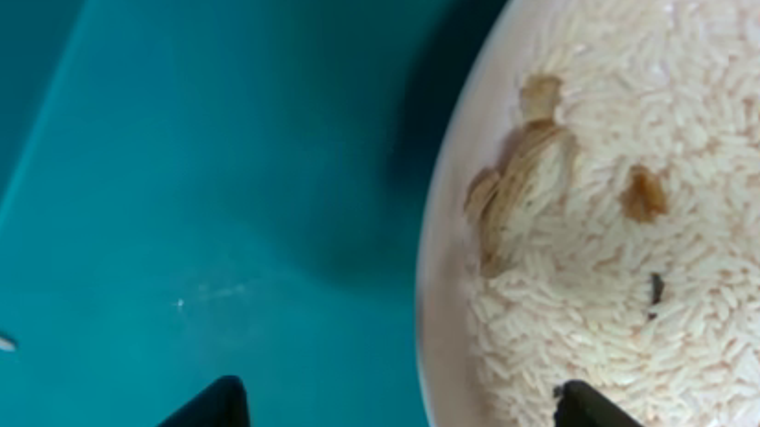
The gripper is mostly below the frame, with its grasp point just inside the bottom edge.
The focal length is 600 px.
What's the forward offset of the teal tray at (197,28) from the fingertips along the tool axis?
3.9 cm

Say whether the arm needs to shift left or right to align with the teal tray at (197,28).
left

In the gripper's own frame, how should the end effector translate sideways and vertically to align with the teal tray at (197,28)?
3.7 cm to the left and 5.3 cm up

